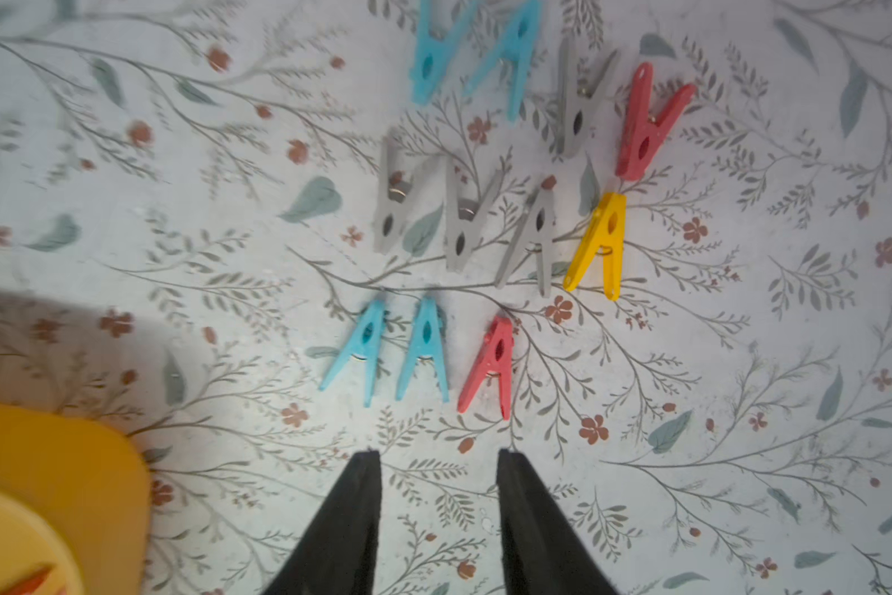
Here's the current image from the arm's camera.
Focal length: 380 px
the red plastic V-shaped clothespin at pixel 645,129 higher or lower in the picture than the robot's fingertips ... higher
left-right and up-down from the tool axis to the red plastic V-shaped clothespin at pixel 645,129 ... right by 11 centimetres, up by 6 centimetres
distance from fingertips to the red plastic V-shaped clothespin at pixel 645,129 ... 19 centimetres
